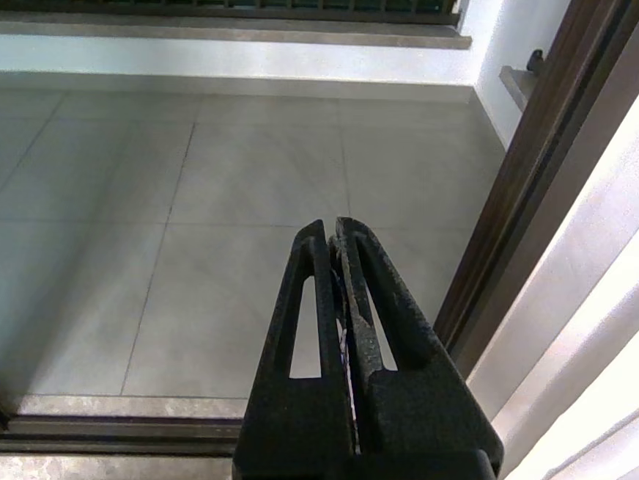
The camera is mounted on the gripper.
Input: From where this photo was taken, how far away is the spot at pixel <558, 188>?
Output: It's roughly 48.1 cm from the lens.
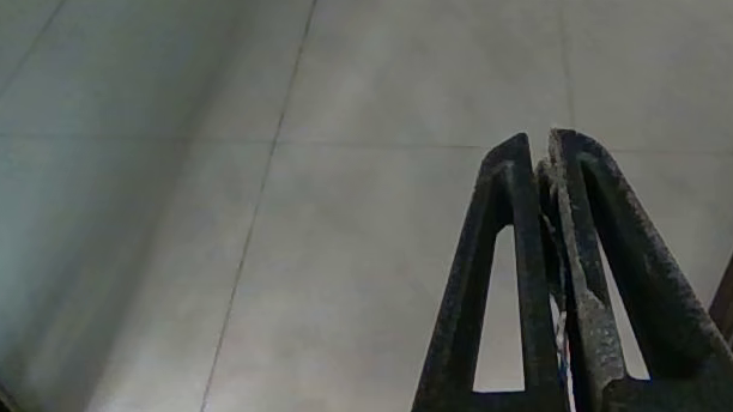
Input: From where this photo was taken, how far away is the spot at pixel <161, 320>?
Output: It's roughly 134.1 cm from the lens.
